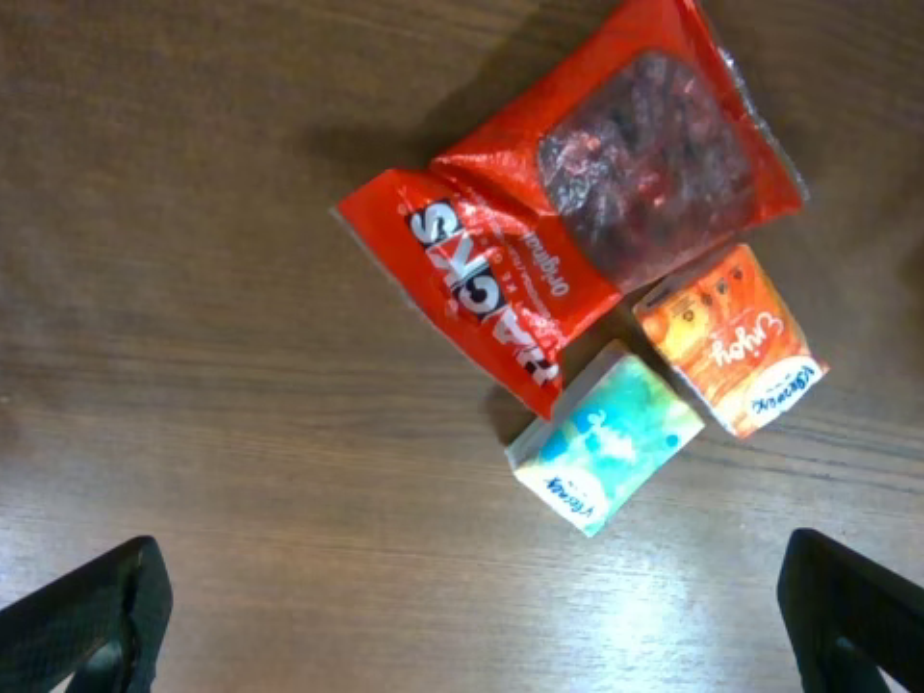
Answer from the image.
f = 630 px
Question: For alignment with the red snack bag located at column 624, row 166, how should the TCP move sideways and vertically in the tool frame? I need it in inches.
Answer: Right: 2.2 inches, up: 1.2 inches.

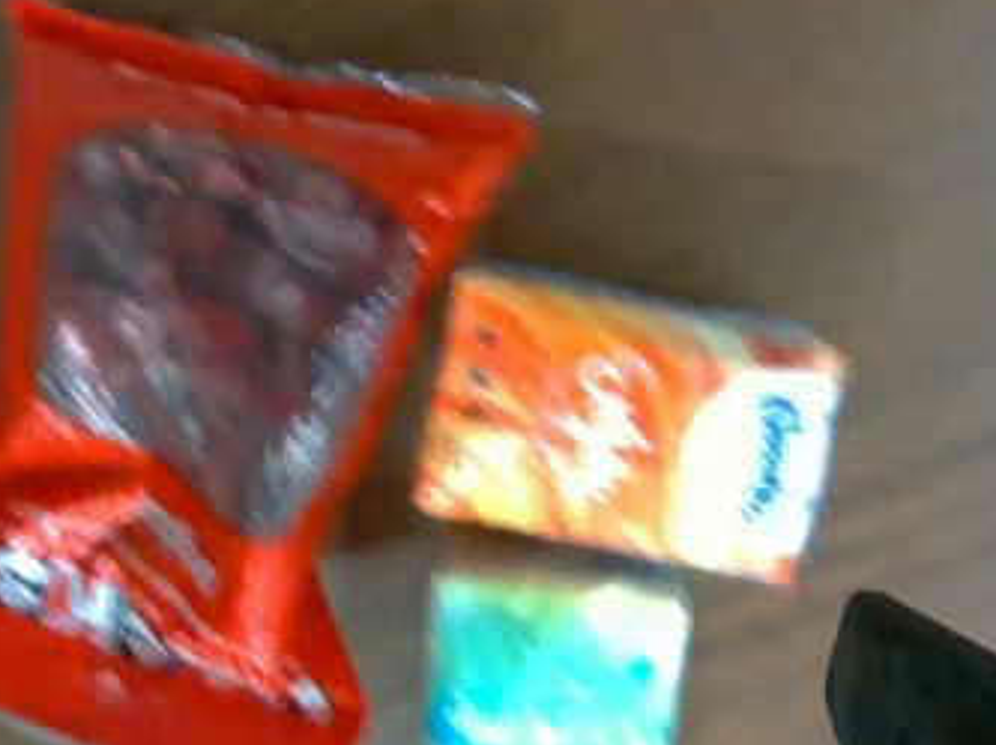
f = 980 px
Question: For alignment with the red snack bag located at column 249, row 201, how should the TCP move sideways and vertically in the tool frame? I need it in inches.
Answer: Left: 0.8 inches, up: 0.3 inches.

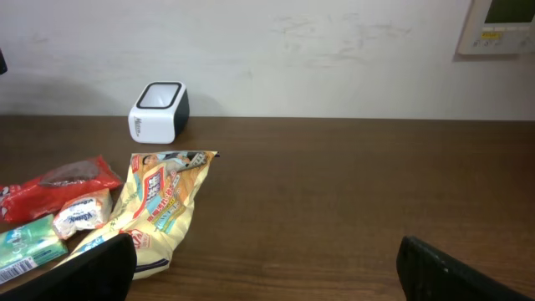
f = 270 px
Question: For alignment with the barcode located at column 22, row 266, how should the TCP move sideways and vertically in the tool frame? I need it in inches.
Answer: Left: 9.6 inches, down: 5.8 inches.

